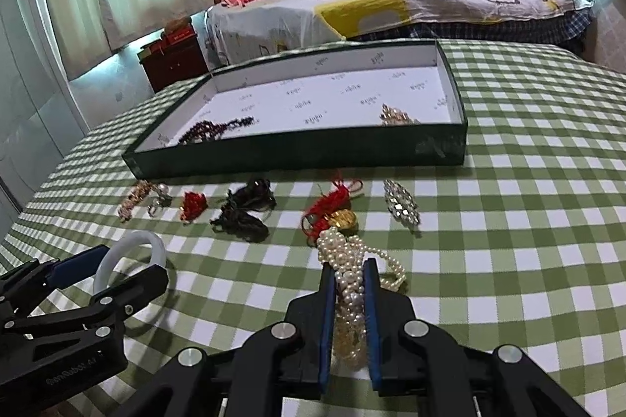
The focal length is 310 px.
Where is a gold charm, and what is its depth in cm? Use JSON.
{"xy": [345, 219], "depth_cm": 17.7}
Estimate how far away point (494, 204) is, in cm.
17.5
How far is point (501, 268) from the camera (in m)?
0.14
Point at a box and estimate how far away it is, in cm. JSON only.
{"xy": [314, 105], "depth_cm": 31.3}
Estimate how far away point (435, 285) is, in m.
0.14
